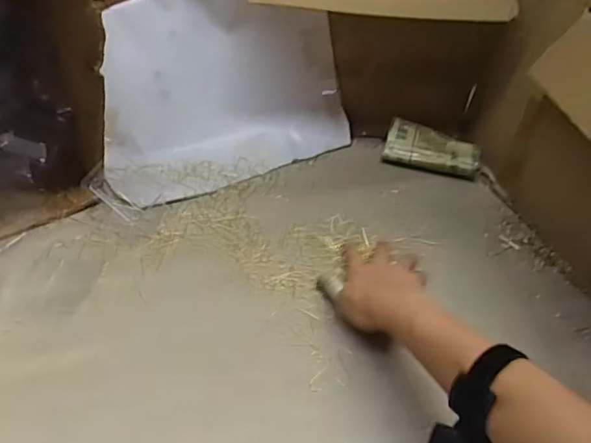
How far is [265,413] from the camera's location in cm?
43.9

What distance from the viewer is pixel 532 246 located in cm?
66.9

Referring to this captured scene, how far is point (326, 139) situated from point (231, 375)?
45.1 cm

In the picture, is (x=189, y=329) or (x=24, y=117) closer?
(x=189, y=329)

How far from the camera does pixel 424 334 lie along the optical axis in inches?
16.41

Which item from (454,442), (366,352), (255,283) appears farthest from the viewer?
(255,283)

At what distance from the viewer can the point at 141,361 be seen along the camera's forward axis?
0.478 m

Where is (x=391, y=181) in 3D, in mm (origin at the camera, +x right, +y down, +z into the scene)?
(147, -61, 761)

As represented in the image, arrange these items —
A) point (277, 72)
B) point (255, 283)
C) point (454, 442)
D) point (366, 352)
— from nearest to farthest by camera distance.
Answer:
point (454, 442) → point (366, 352) → point (255, 283) → point (277, 72)

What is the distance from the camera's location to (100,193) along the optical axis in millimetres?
633

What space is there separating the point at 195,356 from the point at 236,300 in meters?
0.080

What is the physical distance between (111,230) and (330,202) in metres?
0.295

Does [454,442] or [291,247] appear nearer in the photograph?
[454,442]

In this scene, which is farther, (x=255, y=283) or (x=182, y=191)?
(x=182, y=191)

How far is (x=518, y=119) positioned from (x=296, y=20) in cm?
36.6

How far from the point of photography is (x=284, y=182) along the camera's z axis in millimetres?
731

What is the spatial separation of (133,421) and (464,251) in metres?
0.428

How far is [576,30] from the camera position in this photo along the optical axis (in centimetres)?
56.8

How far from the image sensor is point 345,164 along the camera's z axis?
784 mm

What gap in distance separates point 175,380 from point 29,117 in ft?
1.325

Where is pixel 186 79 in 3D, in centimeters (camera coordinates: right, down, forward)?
(-16.4, -21.3, 74.7)

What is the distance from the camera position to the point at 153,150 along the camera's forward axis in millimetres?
734

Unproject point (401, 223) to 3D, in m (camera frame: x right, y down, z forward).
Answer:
(0.145, 0.003, 0.680)
